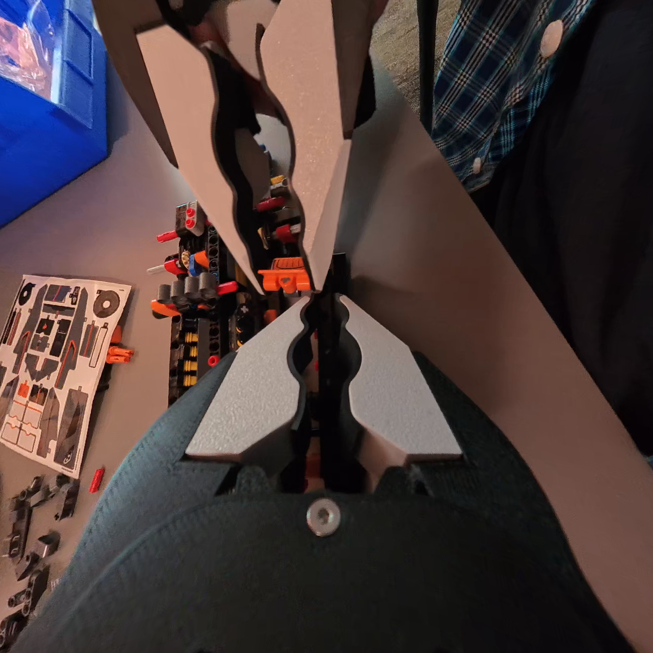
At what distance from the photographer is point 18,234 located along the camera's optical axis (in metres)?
0.31

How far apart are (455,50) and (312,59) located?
15.2 centimetres

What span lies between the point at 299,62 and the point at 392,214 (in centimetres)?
9.2

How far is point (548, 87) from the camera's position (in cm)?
12.5

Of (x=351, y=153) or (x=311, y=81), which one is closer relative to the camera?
(x=311, y=81)

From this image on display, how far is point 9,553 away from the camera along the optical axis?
0.20 m

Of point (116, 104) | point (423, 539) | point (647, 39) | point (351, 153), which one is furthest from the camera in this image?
point (116, 104)

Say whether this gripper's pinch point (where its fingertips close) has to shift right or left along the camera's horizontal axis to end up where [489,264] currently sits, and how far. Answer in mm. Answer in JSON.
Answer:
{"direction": "right", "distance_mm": 84}

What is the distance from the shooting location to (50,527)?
20.3 centimetres

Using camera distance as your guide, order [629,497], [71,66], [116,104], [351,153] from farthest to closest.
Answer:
[116,104] > [71,66] > [351,153] > [629,497]

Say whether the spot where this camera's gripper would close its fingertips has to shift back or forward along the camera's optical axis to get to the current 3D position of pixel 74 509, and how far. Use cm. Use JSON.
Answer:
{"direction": "forward", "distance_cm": 4.7}

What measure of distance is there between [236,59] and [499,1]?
0.500ft

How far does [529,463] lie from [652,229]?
9.9 cm

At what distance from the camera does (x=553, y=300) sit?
5.17 inches

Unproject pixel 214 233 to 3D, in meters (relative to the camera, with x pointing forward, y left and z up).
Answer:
(0.159, 0.065, 0.054)

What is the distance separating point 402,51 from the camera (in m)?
1.12

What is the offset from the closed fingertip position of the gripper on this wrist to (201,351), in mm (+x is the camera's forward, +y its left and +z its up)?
(-9, 65, -29)

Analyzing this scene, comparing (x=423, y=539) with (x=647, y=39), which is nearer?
(x=423, y=539)

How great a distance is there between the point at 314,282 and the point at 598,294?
11.7 centimetres

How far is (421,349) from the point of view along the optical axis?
0.14 m

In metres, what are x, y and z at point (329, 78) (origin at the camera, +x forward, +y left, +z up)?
(0.091, -0.001, 0.083)

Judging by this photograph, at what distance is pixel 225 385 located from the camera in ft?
0.27

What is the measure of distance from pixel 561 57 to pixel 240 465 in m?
0.19

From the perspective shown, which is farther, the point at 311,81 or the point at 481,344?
the point at 481,344

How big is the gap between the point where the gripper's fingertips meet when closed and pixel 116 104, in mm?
354

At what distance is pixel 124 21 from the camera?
0.09 metres

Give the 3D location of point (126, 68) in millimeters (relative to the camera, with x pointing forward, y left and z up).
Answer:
(99, 72, 93)
